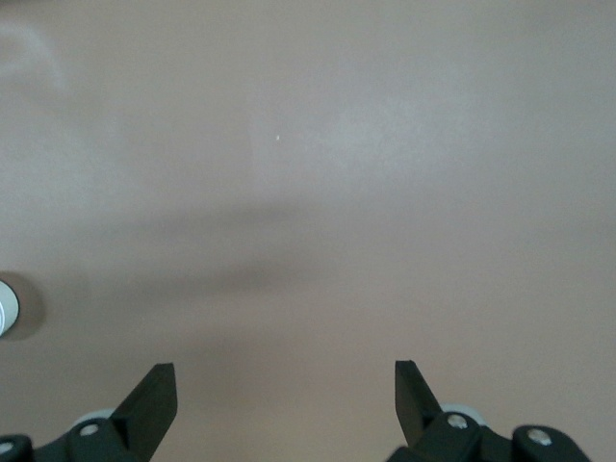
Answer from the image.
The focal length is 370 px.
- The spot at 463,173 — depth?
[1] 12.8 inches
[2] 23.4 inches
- [2]
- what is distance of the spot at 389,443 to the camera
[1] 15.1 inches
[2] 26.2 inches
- [2]
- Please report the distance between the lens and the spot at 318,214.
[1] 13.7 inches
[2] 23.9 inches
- [2]
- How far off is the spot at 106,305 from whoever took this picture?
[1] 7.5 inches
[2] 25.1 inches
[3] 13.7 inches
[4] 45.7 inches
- [2]
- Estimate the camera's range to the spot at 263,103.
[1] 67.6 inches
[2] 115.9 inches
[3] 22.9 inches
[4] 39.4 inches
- [3]
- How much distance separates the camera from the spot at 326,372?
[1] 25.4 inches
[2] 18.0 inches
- [1]
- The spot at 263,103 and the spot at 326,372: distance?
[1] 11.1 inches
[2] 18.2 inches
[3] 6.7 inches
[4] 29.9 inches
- [2]
